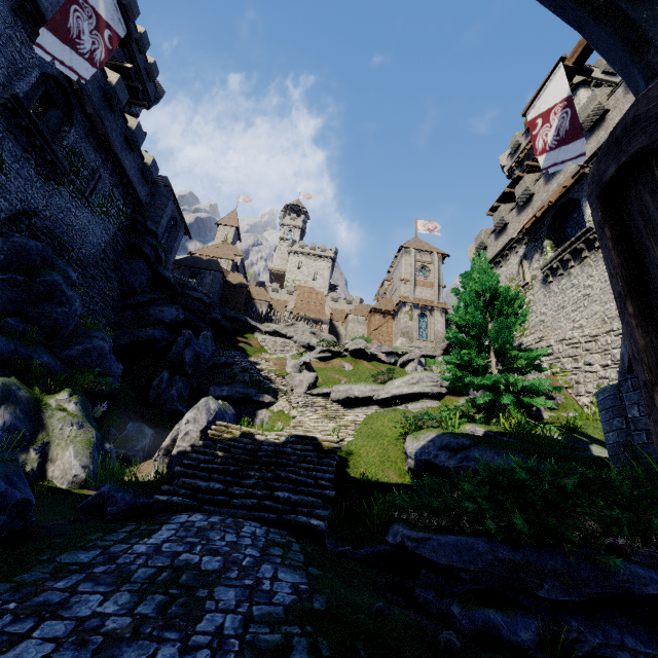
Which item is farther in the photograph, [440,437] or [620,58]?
[440,437]

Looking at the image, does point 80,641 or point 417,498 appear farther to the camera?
point 417,498

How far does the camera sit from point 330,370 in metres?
27.8

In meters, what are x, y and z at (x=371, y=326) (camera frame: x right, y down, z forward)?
(5.84, -0.35, 45.06)

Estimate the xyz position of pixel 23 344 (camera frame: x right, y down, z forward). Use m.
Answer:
(-11.31, 0.59, 12.16)

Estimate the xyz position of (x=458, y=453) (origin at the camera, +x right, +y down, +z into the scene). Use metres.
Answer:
(3.18, 3.08, 8.12)

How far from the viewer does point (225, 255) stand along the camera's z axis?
50469 mm

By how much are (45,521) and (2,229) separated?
15113 mm

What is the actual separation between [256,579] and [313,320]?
44.1 m

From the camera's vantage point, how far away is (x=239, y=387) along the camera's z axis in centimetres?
2011

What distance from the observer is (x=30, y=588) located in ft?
11.0

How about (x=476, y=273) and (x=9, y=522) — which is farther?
(x=476, y=273)

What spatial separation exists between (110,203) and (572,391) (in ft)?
104

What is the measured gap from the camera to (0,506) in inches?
183

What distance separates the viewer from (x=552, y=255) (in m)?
20.7

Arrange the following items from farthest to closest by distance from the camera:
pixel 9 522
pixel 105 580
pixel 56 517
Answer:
pixel 56 517, pixel 9 522, pixel 105 580

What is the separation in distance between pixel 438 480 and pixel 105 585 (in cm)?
528

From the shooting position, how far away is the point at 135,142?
24078mm

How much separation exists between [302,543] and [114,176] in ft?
90.4

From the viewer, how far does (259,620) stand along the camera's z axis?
3.29 metres

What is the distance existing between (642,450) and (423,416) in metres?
7.22

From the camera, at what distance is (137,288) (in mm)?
26516

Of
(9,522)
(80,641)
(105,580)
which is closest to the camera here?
(80,641)
